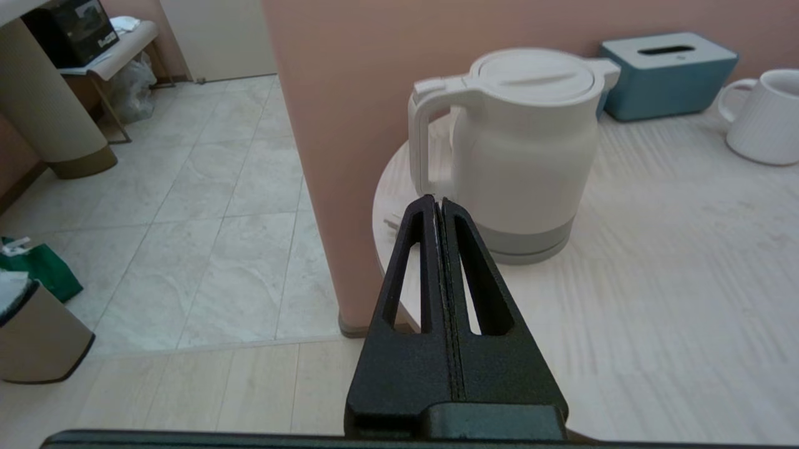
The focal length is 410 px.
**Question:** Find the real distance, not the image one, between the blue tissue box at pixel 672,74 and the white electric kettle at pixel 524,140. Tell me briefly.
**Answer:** About 41.0 cm.

